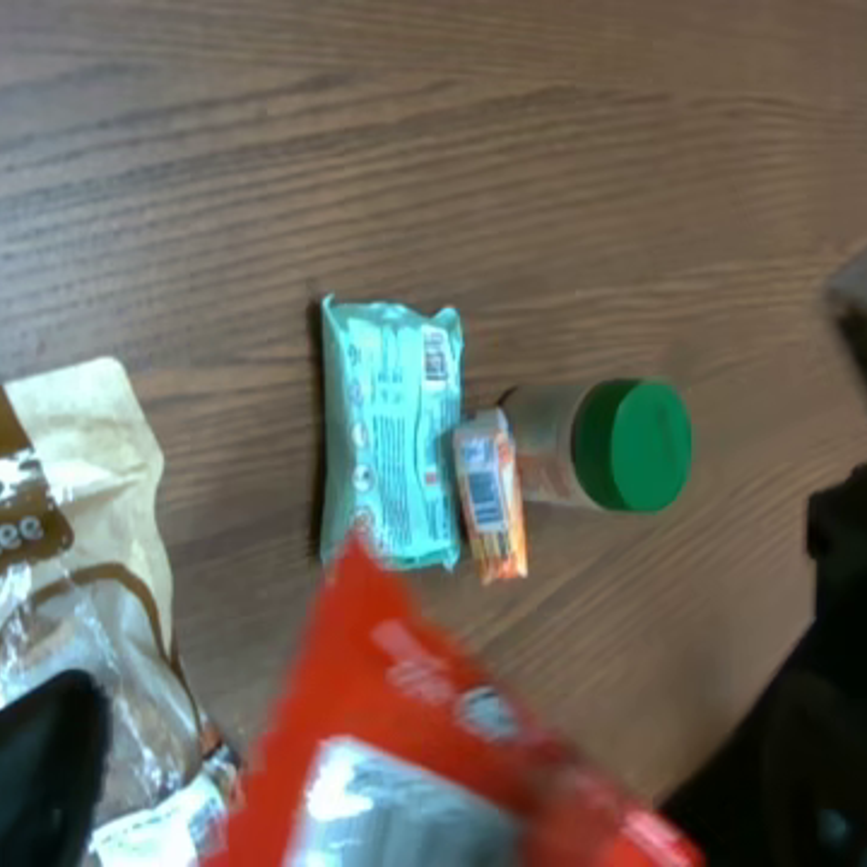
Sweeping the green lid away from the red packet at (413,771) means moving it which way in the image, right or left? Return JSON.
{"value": "right"}
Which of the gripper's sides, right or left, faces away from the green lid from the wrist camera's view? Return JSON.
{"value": "left"}
